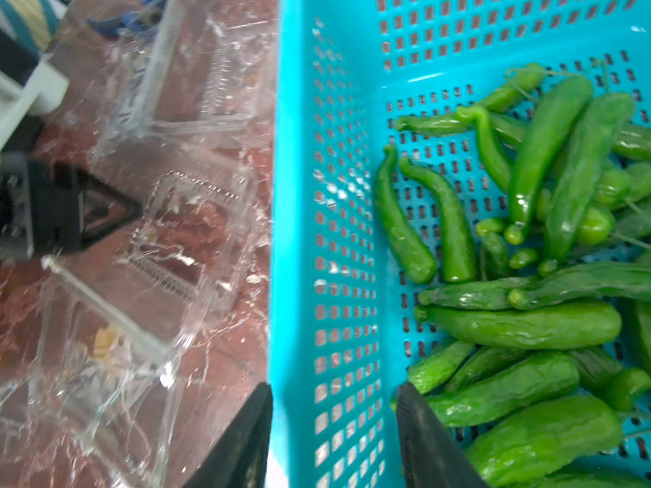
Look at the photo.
Prompt: Point (236, 323) is it farther from camera than the teal plastic basket at (330, 253)? (yes/no)
Response: yes

Prompt: Is the camera closer to point (311, 340) than to point (360, 389)? (yes/no)
Response: yes

Prompt: Where along the depth axis is point (77, 456), counting from the camera?
Response: 25.7 centimeters

Prompt: Check which of point (368, 240) and point (305, 230) is farther from the camera.
Response: point (368, 240)

Prompt: Range to point (26, 364)?
Response: 30.3 centimeters

Prompt: Distance of the teal plastic basket at (330, 253) relative to point (311, 340)?
Response: 4.4 centimeters

